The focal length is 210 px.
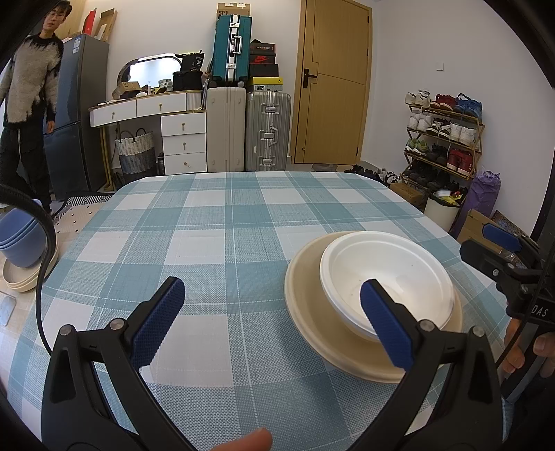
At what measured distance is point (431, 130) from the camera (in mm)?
1446

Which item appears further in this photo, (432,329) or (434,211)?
(434,211)

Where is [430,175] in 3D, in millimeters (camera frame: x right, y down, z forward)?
(1616, -421, 1711)

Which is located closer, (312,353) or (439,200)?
(312,353)

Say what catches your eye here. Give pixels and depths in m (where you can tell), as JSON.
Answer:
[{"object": "shoe rack", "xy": [444, 135], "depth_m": 1.309}, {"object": "white bowl", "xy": [387, 283]}, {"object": "white dresser", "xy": [180, 125], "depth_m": 1.624}, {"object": "beige plate", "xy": [347, 342], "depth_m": 0.141}, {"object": "wooden door", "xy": [333, 83], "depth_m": 2.328}, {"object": "checked table", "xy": [215, 222], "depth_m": 0.366}]

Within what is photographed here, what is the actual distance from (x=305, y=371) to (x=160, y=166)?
215.2 cm

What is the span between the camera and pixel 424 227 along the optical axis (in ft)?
1.330

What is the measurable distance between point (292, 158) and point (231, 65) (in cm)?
148.7

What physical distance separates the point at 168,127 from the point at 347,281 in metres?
1.915

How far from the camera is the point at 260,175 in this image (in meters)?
0.606

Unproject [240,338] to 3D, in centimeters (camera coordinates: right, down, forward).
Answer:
(-3.2, 11.9, 18.2)

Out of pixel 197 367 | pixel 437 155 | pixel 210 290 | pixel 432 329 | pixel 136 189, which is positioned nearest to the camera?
pixel 432 329

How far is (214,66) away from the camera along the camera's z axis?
154.6 cm

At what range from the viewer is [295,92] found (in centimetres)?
227.5

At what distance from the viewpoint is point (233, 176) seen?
589 millimetres

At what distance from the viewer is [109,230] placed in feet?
1.016

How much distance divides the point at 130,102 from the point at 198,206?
1.775m

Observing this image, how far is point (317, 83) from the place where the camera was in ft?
7.495
